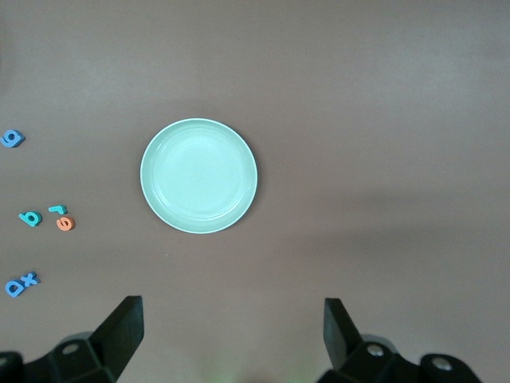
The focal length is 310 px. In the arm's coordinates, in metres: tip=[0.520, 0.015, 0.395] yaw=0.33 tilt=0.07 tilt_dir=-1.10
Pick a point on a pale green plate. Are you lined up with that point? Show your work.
Pale green plate: pixel (200, 176)
Where the gripper would land: (246, 186)
Gap right in the picture ≈ -0.081 m
Gap up in the picture ≈ 0.017 m
Picture right, in the arm's axes = (cos(yaw), sin(yaw)) = (cos(0.33), sin(0.33)) = (0.946, 0.324)
Picture up, in the arm's axes = (-sin(yaw), cos(yaw)) = (-0.324, 0.946)
Move = gap right · picture right + gap up · picture up = -0.081 · (0.946, 0.324) + 0.017 · (-0.324, 0.946) = (-0.082, -0.010) m
Target = tip + move = (0.520, 0.015) + (-0.082, -0.010) = (0.438, 0.005) m
Length of the move = √((-0.082)² + (-0.010)²) = 0.083 m
Lined up (within 0.02 m)? 0.083 ≥ 0.02, so no
